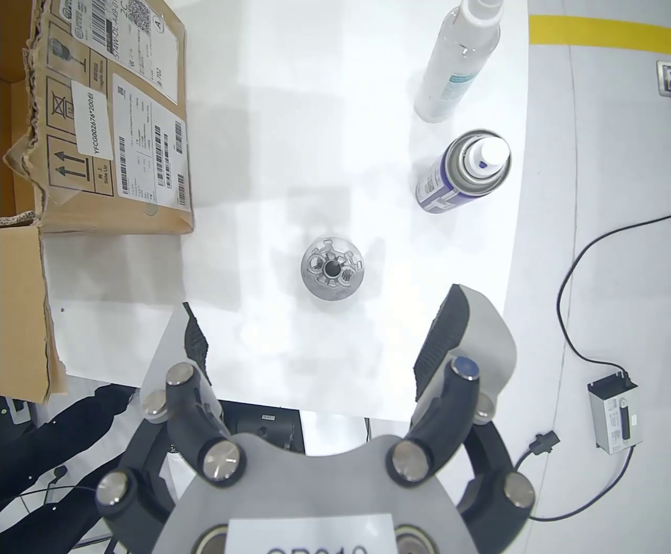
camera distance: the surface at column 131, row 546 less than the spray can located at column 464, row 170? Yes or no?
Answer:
yes
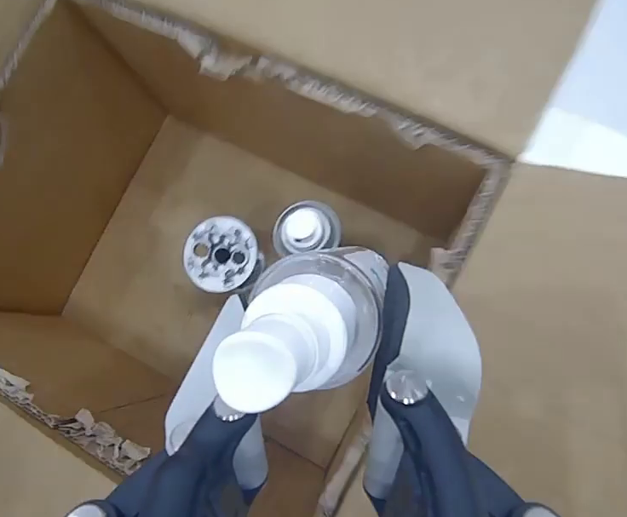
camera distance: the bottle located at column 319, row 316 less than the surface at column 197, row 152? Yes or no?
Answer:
yes
